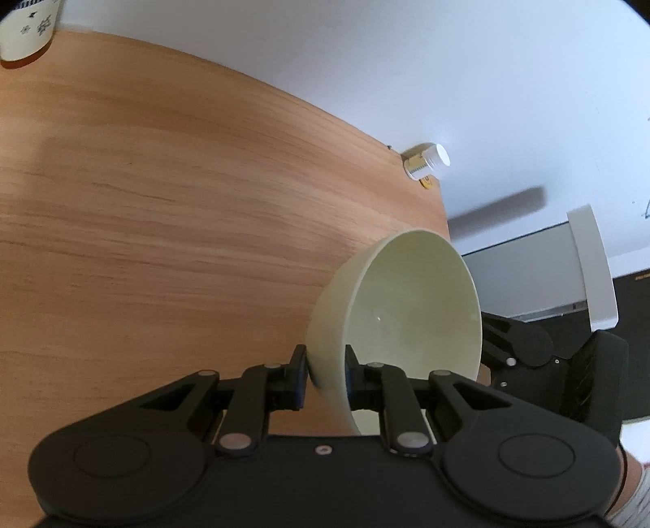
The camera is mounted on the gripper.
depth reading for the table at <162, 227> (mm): 217
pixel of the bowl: <410, 308>
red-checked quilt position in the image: no red-checked quilt in this image
